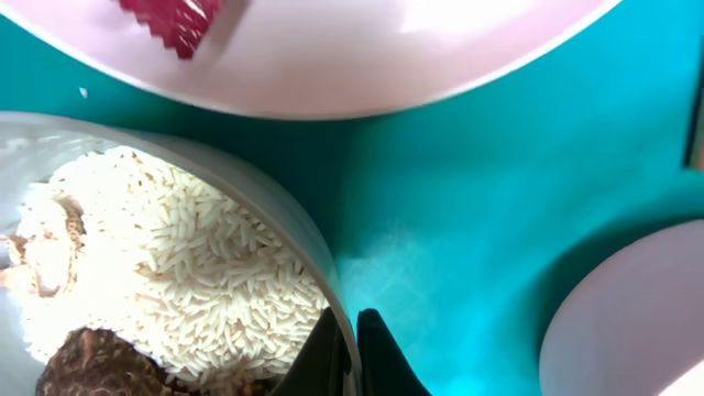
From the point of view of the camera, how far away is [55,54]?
0.306 ft

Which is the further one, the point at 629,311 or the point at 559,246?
the point at 559,246

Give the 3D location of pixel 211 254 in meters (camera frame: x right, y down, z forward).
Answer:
(-0.043, 0.017, 0.107)

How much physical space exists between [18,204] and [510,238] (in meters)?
0.149

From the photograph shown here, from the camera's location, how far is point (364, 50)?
9.0 cm

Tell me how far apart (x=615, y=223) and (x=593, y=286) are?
2.1 cm

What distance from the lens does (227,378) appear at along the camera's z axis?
117 mm

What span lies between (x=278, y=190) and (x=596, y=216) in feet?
0.325

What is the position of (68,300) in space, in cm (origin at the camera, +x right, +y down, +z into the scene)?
(-8.9, 3.2, 11.0)

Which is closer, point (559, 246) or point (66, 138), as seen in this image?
point (66, 138)

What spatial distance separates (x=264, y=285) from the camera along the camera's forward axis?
11.0 cm

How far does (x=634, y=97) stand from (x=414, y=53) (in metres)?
0.066

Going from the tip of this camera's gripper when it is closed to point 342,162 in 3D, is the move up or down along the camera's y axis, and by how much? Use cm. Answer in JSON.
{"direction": "up", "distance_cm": 4.5}

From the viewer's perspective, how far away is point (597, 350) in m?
0.094

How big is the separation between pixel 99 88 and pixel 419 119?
8.8 centimetres

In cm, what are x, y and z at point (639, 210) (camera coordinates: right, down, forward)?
(9.0, 0.4, 11.2)

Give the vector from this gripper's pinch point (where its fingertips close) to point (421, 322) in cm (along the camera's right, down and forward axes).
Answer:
(2.5, 1.0, 3.0)

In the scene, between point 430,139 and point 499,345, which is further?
point 499,345

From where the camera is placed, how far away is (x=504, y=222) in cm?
11.2

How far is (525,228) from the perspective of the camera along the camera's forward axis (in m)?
0.113

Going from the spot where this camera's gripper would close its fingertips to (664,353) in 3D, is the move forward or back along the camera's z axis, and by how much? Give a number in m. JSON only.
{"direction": "back", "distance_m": 0.017}

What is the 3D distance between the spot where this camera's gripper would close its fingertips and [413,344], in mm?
44

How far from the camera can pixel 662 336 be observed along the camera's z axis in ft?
0.265

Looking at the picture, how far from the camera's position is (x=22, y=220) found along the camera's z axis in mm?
105

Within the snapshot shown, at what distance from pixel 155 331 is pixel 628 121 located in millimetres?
155
